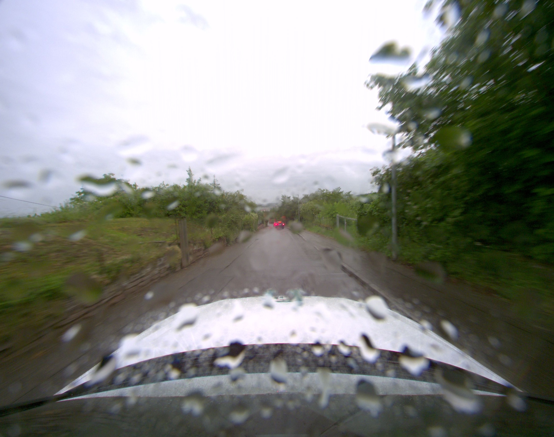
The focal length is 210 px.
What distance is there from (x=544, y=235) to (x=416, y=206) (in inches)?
106

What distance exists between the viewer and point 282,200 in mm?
68373

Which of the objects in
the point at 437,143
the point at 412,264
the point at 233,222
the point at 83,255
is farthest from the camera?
the point at 233,222

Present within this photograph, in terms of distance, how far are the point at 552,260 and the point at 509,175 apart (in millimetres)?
1398

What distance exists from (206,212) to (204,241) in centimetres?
703

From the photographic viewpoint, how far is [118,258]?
5182mm

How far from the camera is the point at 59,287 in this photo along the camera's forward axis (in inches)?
112

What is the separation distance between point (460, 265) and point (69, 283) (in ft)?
22.4

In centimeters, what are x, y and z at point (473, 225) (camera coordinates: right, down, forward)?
(453, 18, 488)

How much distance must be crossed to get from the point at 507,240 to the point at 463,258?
93 centimetres

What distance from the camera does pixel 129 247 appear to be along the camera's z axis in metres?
6.27

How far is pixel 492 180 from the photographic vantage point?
3.80 metres

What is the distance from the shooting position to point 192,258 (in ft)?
24.7

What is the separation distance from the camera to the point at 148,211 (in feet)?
50.4

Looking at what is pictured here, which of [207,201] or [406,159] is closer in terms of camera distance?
[406,159]

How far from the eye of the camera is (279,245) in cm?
1251

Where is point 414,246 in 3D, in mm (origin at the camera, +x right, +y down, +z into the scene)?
(3185, 687, 4959)

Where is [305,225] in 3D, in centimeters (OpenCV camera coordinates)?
(348, 114, 2931)

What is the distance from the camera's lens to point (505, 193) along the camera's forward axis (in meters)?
3.36

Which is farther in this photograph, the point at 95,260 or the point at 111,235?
the point at 111,235

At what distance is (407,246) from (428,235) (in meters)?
1.36

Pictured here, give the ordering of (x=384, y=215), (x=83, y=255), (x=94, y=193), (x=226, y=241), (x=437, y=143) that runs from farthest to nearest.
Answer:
(x=94, y=193), (x=226, y=241), (x=384, y=215), (x=83, y=255), (x=437, y=143)
